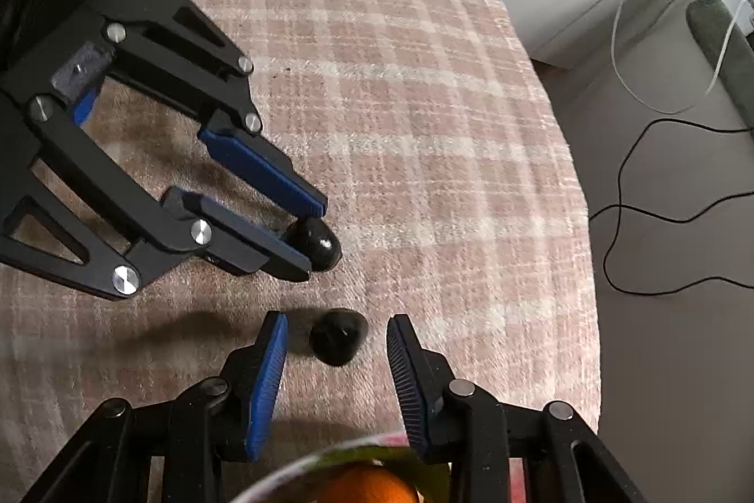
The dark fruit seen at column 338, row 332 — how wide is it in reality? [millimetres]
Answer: 20 millimetres.
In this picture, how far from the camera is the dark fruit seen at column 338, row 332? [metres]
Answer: 0.130 metres.
